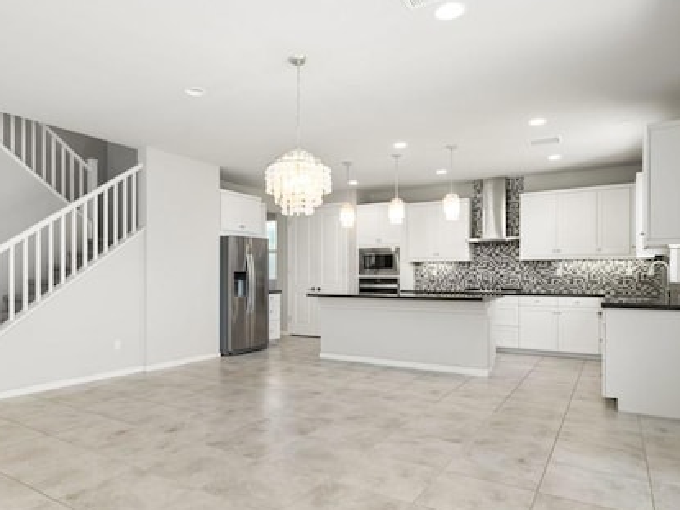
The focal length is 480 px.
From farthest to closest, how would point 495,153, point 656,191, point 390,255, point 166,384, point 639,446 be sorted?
point 390,255
point 495,153
point 166,384
point 656,191
point 639,446

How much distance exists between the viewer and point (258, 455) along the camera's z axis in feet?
9.79

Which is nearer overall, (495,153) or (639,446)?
(639,446)

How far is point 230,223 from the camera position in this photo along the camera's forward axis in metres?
7.27

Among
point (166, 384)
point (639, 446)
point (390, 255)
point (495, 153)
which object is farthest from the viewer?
point (390, 255)

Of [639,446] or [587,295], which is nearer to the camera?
[639,446]

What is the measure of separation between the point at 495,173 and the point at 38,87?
245 inches

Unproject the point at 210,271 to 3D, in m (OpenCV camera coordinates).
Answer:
(-1.89, 0.25, 6.81)

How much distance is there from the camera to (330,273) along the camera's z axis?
9.00 meters

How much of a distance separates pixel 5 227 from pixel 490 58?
18.1ft

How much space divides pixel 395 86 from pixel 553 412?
10.1ft

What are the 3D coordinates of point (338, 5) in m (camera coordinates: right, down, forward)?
(-0.02, -1.47, 2.95)

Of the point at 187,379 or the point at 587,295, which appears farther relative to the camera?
the point at 587,295

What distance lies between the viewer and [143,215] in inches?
231

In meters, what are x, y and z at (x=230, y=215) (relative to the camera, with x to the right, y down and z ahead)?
(-1.70, -0.59, 7.28)

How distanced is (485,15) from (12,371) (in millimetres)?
4939

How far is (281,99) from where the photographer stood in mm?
4426

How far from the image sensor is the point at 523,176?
26.4 ft

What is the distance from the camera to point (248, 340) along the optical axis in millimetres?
7226

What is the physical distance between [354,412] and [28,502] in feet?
8.13

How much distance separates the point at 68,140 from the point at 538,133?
636 cm

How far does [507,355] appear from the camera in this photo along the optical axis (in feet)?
24.4

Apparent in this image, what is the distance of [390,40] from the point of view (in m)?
3.39
